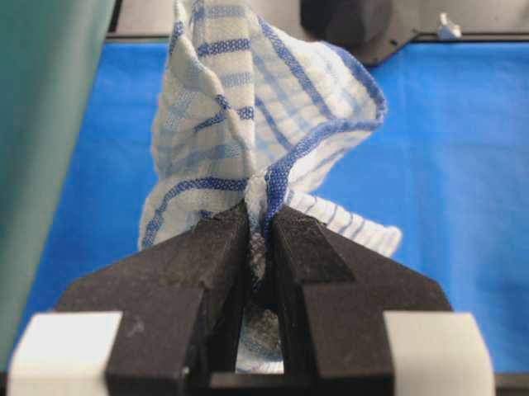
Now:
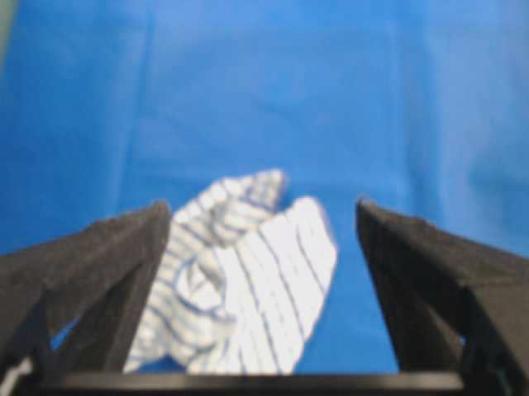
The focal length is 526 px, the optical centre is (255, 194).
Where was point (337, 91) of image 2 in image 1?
[358, 202]
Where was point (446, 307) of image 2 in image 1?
on the gripper
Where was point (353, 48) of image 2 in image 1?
[371, 164]
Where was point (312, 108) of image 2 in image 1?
hidden
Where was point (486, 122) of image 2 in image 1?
[491, 230]
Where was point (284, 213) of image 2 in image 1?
hidden
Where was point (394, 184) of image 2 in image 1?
hidden
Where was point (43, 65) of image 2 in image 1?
[105, 176]
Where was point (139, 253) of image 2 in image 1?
on the gripper
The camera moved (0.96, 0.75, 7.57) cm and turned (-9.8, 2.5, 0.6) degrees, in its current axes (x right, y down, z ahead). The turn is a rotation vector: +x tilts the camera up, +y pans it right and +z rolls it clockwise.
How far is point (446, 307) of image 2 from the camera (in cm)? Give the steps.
Same point in image 1: it moves with the camera, so can't triangulate
Estimated depth ≈ 9.9 cm
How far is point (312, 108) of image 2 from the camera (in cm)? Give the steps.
Same point in image 1: hidden, so can't triangulate
Estimated depth ≈ 52.8 cm
